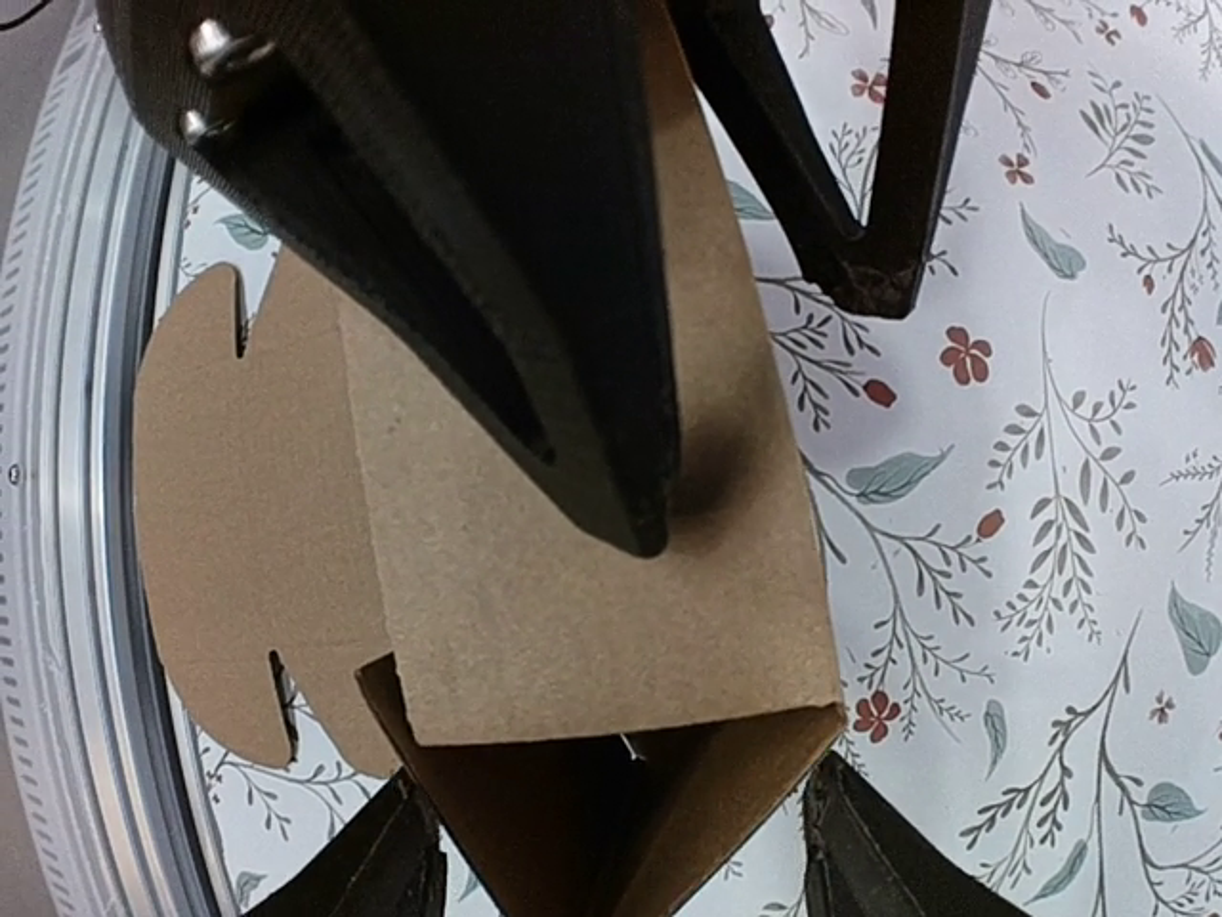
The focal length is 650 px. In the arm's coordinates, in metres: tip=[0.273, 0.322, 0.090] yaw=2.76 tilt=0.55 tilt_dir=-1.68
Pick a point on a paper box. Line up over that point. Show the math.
Paper box: at (613, 711)
Going straight down, the gripper lands at: (669, 671)
Error right in the picture ≈ 0.002 m
Error up in the picture ≈ 0.018 m (measured in the arm's xy plane; from this camera angle, the point appears below the landing spot)
Picture right, in the arm's axes = (cos(yaw), sin(yaw)) = (cos(2.76), sin(2.76)) = (-0.928, 0.372)
Picture up, in the arm's axes = (-sin(yaw), cos(yaw)) = (-0.372, -0.928)
Move = error right * picture right + error up * picture up = 0.002 * (-0.928, 0.372) + 0.018 * (-0.372, -0.928) = (-0.009, -0.016) m
New position = tip + move = (0.273, 0.322) + (-0.009, -0.016) = (0.264, 0.306) m
Length of the move = sqrt((-0.009)^2 + (-0.016)^2) = 0.018 m
Lined up before the move (within 0.02 m)? 0.018 < 0.02, so yes
